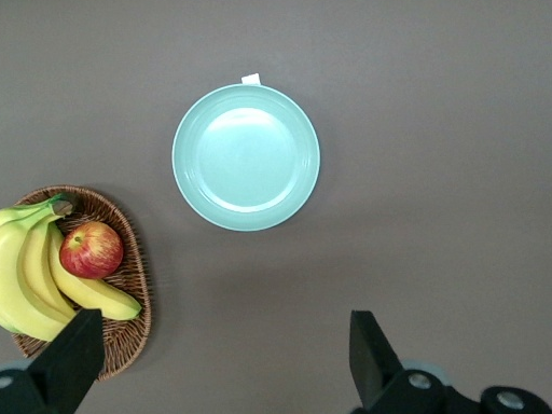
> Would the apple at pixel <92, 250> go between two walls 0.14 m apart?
Yes.
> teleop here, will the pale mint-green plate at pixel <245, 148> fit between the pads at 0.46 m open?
Yes.
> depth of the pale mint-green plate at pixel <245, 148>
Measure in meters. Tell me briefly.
Around 0.58 m.
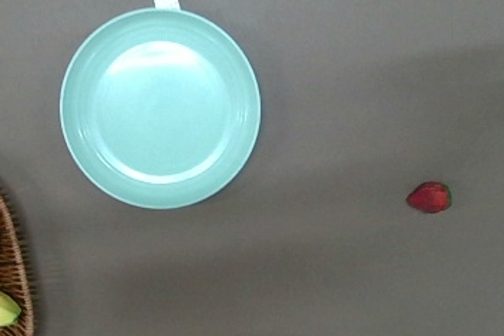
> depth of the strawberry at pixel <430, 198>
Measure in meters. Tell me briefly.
Around 0.55 m.
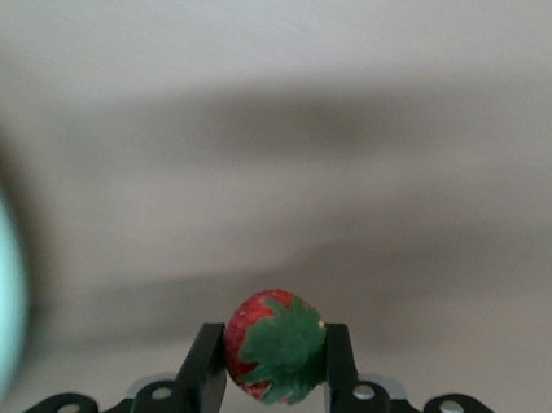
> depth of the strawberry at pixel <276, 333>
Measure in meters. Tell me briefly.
Around 0.14 m.
